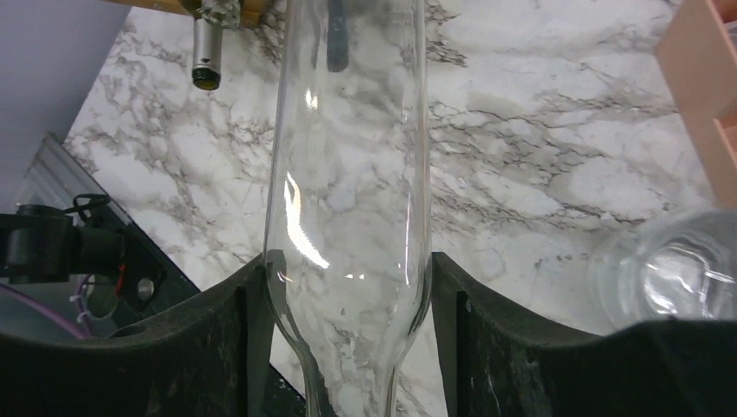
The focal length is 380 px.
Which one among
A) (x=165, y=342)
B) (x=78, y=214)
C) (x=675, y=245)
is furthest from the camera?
(x=78, y=214)

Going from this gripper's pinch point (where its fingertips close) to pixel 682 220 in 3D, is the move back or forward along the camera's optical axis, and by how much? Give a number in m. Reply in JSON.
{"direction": "forward", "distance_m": 0.040}

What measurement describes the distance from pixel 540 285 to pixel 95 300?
1.930 ft

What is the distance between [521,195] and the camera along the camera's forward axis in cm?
33.7

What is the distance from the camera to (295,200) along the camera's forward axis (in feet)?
0.450

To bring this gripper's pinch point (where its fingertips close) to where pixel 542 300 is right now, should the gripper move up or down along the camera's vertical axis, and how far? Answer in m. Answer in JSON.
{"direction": "down", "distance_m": 0.057}

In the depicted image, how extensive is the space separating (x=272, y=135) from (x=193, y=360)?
413 mm

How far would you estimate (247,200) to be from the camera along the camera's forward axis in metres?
0.458

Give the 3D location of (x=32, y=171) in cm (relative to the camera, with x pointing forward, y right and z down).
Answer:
(65.0, -58.9, -6.9)

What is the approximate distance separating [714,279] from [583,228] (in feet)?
0.506

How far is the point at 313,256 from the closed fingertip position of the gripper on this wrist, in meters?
0.023

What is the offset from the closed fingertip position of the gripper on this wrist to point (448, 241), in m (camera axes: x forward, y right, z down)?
(0.208, 0.078, 0.010)

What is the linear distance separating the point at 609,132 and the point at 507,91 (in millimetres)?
94

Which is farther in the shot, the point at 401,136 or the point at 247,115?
the point at 247,115

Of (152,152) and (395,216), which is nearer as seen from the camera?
(395,216)

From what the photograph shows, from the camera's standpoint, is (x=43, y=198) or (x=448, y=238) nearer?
(x=448, y=238)

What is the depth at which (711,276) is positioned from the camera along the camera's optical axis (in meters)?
0.164

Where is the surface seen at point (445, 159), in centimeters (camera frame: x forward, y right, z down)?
(36.8, 7.3, -5.0)

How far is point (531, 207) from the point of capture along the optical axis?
0.332m

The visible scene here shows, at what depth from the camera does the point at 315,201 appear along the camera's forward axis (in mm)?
136

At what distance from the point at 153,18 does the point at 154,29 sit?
0.020 metres

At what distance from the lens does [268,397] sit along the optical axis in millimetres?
409

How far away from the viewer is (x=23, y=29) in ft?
1.798

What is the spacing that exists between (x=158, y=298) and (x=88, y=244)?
110 millimetres

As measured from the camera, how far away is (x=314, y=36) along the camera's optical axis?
15.0 centimetres

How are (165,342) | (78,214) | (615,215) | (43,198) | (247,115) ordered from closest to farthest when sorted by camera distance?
(165,342) < (615,215) < (247,115) < (78,214) < (43,198)

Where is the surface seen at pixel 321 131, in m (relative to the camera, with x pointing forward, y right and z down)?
(0.142, -0.019, -0.030)
